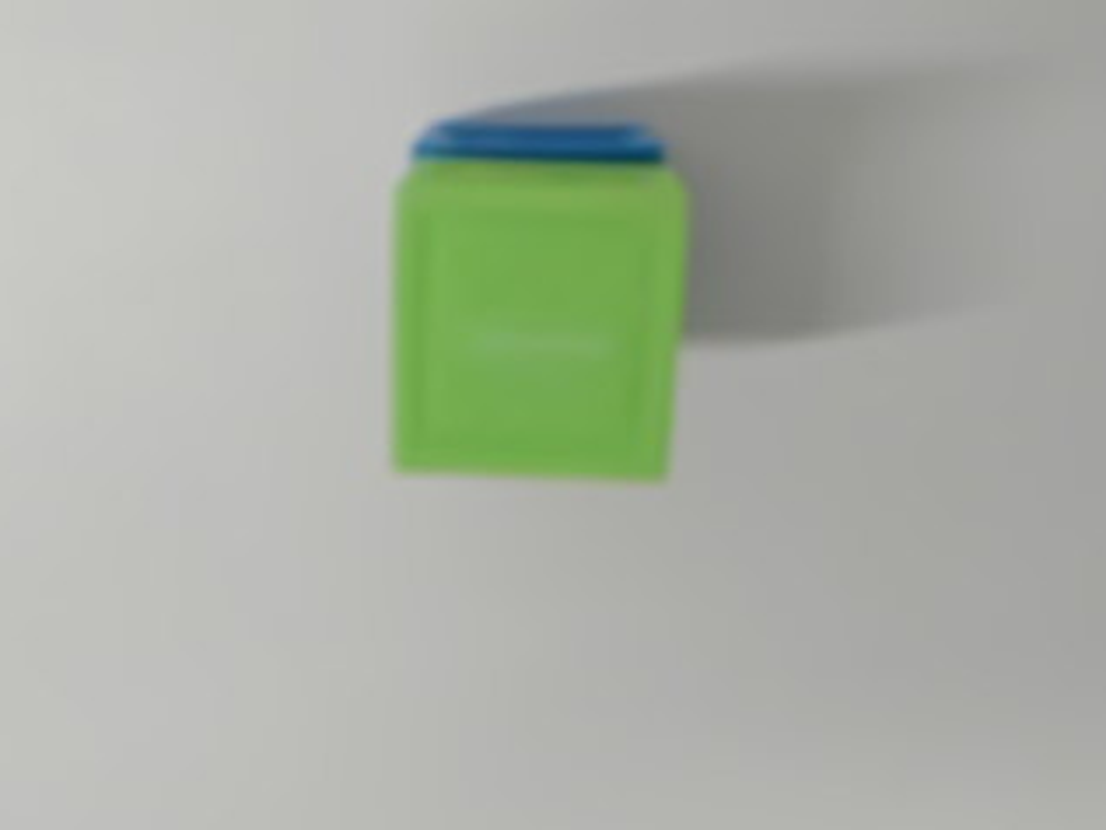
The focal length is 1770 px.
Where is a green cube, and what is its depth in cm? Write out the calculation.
Location: (540, 271)
Edge pixels: (397, 313), (681, 322)
Span in the image = √((681 - 397)² + (322 - 313)²) = 284 px
True span ≈ 5.2 cm
Depth = focal length · true span / span in the image = 1770 · 5.2 / 284 = 32.4 cm
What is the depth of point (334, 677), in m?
0.46
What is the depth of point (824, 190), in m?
0.42
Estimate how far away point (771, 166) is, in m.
0.42
